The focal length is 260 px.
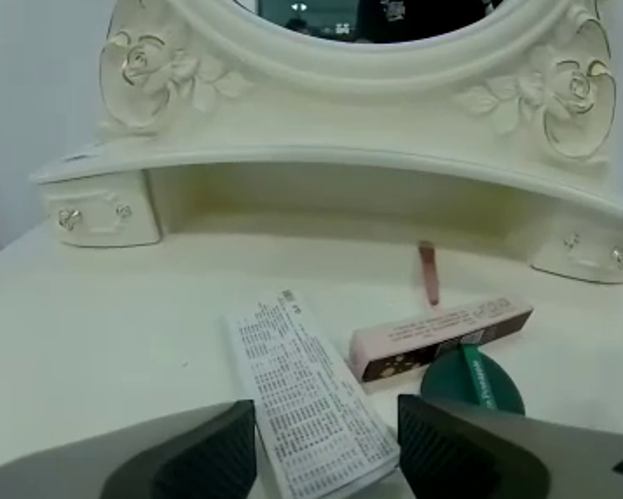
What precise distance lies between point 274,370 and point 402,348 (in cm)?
6.5

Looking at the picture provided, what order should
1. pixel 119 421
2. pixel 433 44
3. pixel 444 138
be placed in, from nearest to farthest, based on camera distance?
pixel 119 421 → pixel 433 44 → pixel 444 138

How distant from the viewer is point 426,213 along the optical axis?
0.315 metres

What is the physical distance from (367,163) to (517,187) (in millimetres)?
123

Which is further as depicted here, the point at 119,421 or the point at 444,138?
the point at 444,138

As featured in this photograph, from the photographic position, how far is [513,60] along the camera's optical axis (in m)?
0.215

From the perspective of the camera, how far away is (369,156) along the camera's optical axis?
0.643 ft

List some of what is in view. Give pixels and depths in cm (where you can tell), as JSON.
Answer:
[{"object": "white printed box", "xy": [308, 402]}, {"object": "pink box", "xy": [438, 334], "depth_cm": 12.9}]

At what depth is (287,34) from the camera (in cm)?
24.0

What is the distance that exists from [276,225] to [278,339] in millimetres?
169

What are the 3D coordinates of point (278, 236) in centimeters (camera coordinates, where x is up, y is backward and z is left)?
(1.4, -26.8, 3.4)

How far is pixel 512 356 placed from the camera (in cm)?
13.5

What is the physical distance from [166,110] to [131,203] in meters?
0.150

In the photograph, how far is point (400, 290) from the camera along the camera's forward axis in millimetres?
194

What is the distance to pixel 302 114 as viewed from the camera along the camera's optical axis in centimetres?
28.9

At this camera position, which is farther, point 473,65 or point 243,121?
point 243,121

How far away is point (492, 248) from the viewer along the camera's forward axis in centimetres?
25.5

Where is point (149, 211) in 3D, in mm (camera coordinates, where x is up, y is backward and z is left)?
(40, -242, 162)
